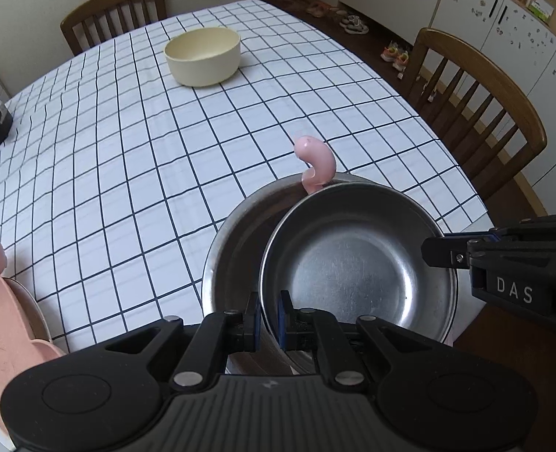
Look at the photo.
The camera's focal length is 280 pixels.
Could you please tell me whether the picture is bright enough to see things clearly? Yes, the scene is well lit and easy to make out.
Quick one: the point at [257, 216] or the point at [109, 160], which is farther out from the camera? The point at [109, 160].
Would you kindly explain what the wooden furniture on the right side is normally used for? It is a chair, which is normally used for sitting on.
Along the viewing direction, how far away is the point at [277, 257]? 15.8 cm.
The smaller steel bowl at pixel [361, 266] is how far from the camera? 17.9 cm.
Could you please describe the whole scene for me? A black gripper is reaching over a table with a white tiled top, where one metal bowl is tilted over another. A small cream-colored bowl sits further back, and part of a pink object shows at the left edge. Wooden chairs stand around the table, with pale cabinets and some shoes on the floor in the background.
